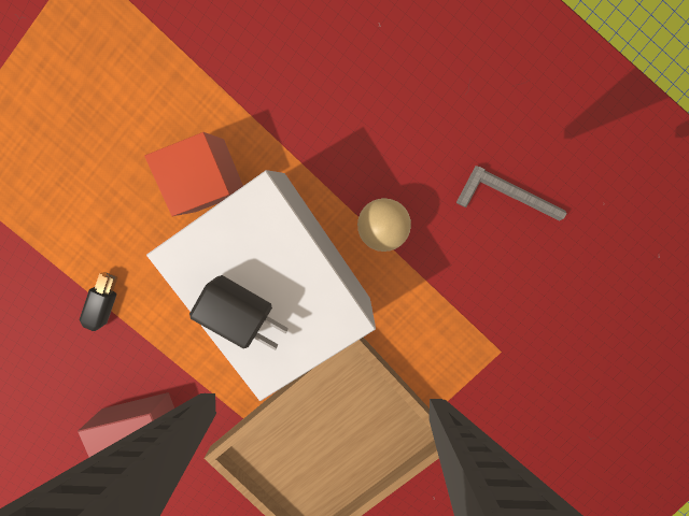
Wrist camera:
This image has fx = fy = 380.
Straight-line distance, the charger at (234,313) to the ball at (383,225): 11.7 cm.
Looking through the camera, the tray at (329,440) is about 34.3 cm away.
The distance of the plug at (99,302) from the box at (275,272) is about 16.8 cm.
